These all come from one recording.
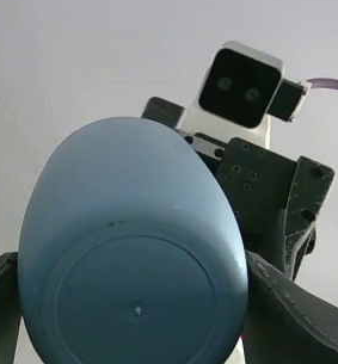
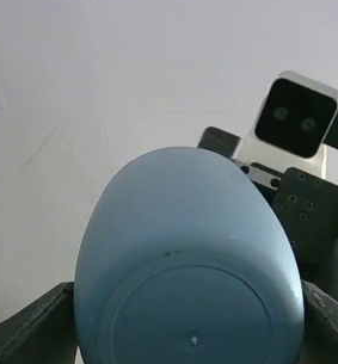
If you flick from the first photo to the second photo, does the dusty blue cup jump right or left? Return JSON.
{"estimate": "right"}
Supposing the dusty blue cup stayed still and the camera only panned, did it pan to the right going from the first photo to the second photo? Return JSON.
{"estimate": "no"}
